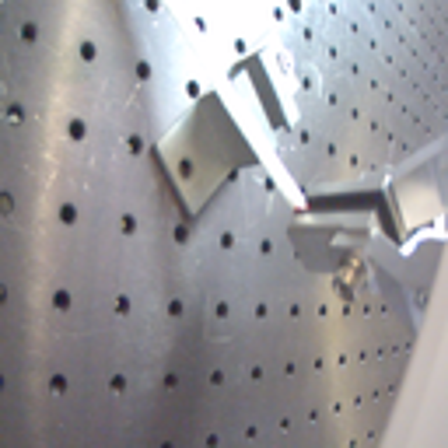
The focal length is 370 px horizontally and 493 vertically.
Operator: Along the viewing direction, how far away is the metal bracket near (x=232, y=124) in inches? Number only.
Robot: 5.8
